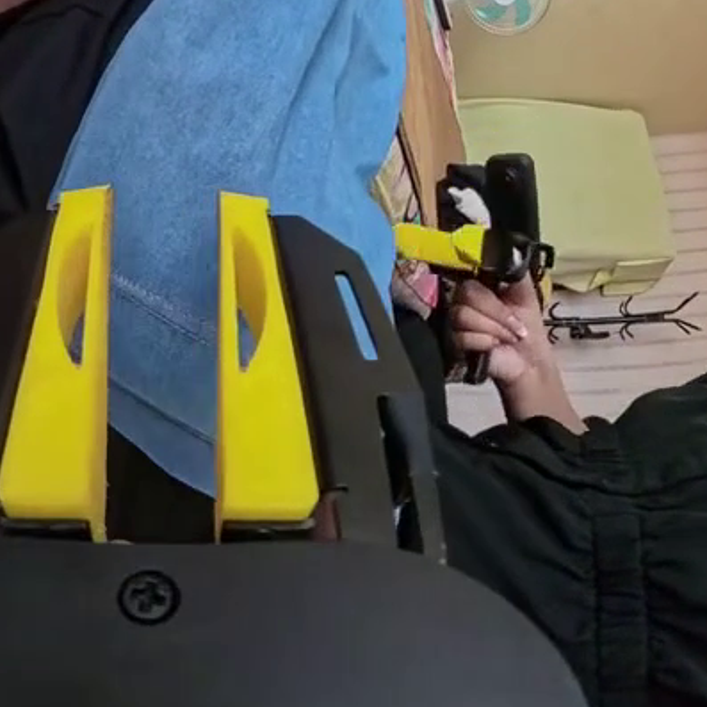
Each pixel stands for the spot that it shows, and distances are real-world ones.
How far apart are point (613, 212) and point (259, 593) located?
3.12 meters

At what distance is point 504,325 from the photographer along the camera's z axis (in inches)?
19.32

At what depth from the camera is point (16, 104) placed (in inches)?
7.31

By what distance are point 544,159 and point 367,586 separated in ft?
10.11

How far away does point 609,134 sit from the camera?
275.8 cm

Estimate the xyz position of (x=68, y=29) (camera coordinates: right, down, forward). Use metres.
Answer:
(-0.136, -0.161, 0.188)

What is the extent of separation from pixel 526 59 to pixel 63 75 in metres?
2.88

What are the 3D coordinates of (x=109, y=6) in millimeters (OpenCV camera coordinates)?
(-112, -170, 187)

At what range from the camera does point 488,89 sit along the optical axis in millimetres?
2721

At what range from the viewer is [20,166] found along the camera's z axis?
20.2 centimetres

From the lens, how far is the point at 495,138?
9.085 ft

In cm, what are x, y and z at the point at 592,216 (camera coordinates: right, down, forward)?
(136.4, -65.8, 270.6)

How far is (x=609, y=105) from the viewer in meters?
2.78

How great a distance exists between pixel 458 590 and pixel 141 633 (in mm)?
38

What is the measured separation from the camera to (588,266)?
2809 millimetres

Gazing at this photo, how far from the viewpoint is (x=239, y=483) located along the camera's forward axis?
72mm

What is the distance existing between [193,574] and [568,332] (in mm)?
3239

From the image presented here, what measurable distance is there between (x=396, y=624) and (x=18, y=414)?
59 millimetres
